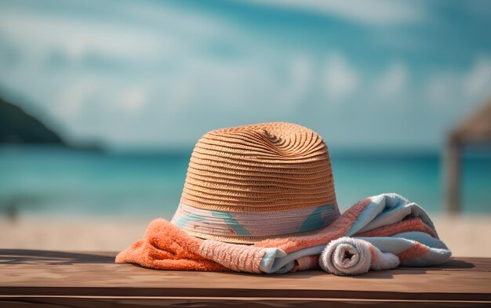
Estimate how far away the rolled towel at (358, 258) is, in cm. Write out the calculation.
Edges: (318, 260), (399, 260)
Physical span ~ 29.8 cm
Apparent span = 399 - 318 = 81 px
Focal length ~ 630 px
Distance = focal length * physical span / apparent span = 630 * 29.8 / 81 = 231.8 cm
